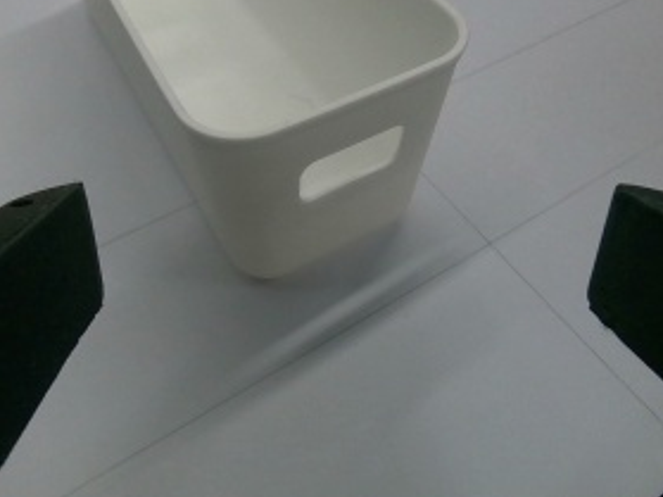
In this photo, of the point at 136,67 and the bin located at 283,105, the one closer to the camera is the point at 136,67.
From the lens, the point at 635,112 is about 28.1 cm away.
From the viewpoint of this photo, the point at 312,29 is 26.7 cm away.
